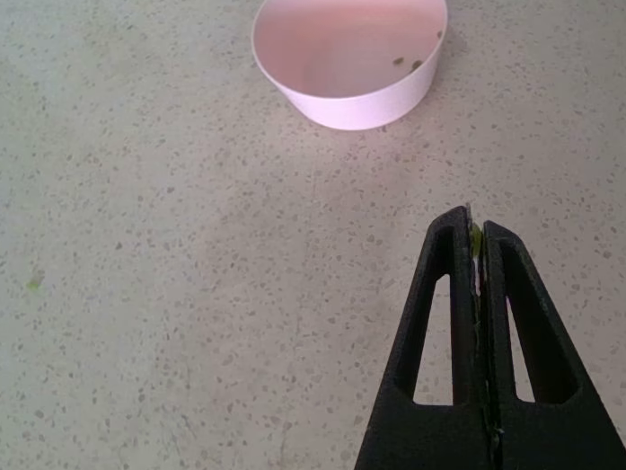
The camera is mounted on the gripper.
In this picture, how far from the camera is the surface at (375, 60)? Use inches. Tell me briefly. From where the picture was taken, the surface at (375, 60) is about 15.6 in away.
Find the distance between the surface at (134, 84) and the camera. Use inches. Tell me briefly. The depth of the surface at (134, 84) is 17.3 in.
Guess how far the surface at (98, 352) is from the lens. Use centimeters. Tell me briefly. The surface at (98, 352) appears at a camera distance of 34.6 cm.
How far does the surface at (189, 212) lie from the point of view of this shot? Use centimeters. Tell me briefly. In this image, the depth of the surface at (189, 212) is roughly 37.4 cm.
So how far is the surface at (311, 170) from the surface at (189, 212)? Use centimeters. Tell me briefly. distance from the surface at (311, 170) to the surface at (189, 212) is roughly 7.8 cm
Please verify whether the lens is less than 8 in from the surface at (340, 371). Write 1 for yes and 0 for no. 0
